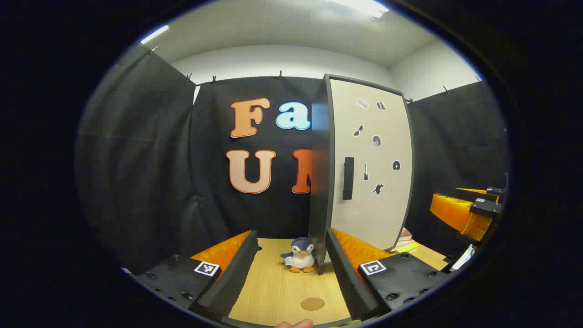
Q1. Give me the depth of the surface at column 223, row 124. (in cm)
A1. From where the picture was taken, the surface at column 223, row 124 is about 91.6 cm away.

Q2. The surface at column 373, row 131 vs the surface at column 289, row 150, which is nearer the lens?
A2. Between the surface at column 373, row 131 and the surface at column 289, row 150, the one that comes first in depth is the surface at column 373, row 131.

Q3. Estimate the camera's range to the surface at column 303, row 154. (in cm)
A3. The camera sees the surface at column 303, row 154 at a depth of 89.7 cm.

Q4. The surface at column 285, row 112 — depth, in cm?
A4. The distance between the lens and the surface at column 285, row 112 is 94.6 cm.

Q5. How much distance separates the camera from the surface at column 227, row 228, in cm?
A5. Judging by eye, the surface at column 227, row 228 is 94.4 cm from the camera.

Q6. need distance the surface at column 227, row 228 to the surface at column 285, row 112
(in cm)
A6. The real-world distance between the surface at column 227, row 228 and the surface at column 285, row 112 is approximately 106.4 cm.

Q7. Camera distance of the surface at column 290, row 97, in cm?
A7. The surface at column 290, row 97 has a depth from the camera of 95.8 cm.

